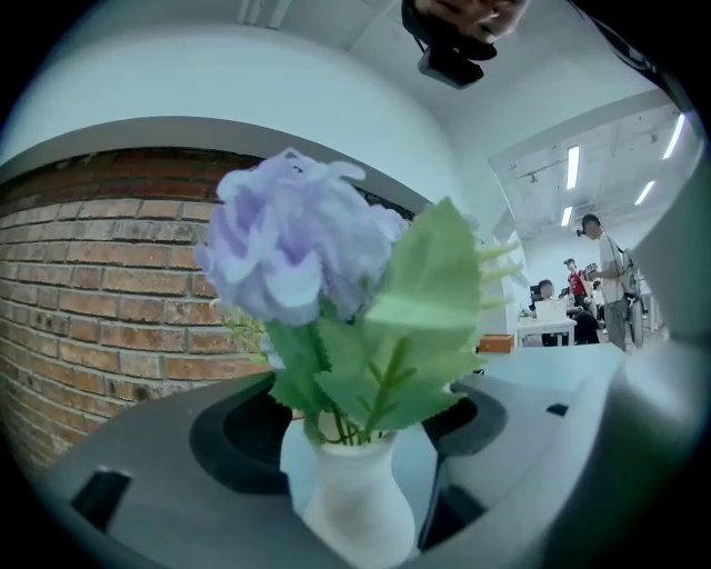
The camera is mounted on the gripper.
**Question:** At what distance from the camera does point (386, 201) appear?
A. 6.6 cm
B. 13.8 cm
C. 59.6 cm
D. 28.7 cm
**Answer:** C

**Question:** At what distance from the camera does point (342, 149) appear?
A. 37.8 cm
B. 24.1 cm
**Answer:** A

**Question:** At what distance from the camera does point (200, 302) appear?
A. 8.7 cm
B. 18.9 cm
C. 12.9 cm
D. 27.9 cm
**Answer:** D

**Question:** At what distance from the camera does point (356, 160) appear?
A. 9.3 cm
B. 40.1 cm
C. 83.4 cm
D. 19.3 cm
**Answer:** B

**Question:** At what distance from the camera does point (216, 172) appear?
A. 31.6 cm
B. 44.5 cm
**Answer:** A

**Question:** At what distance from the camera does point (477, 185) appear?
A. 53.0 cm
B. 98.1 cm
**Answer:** B

